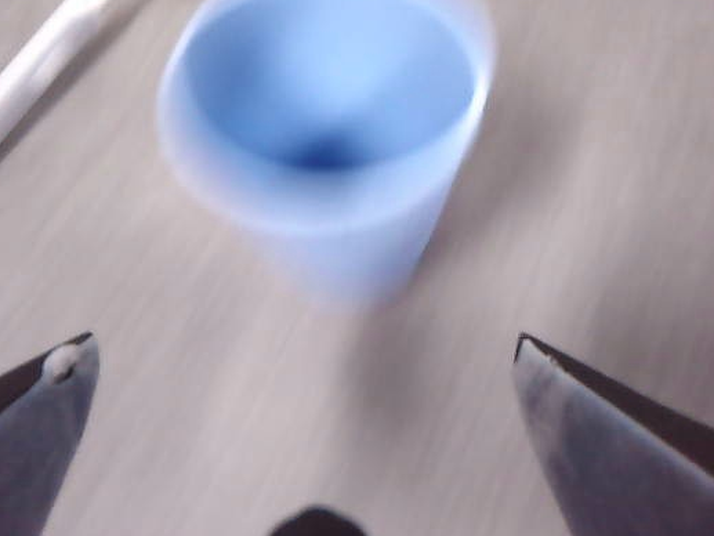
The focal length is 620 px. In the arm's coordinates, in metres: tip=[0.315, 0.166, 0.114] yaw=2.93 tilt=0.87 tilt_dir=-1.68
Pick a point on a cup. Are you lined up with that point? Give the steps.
Cup: at (326, 82)
Spot straight below the gripper: (338, 435)
Gap right in the image ~ 0.002 m
Gap up in the image ~ 0.104 m
Image right, in the arm's axes = (cos(yaw), sin(yaw)) = (cos(2.93), sin(2.93)) = (-0.978, 0.210)
Image up, in the arm's axes = (-sin(yaw), cos(yaw)) = (-0.210, -0.978)
Move = gap right * image right + gap up * image up = 0.002 * (-0.978, 0.210) + 0.104 * (-0.210, -0.978) = (-0.024, -0.101) m
Goal = tip + move = (0.315, 0.166) + (-0.024, -0.101) = (0.291, 0.065) m
Distance to move = sqrt((-0.024)**2 + (-0.101)**2) = 0.104 m
Lined up (within 0.02 m)? 0.104 >= 0.02, so no
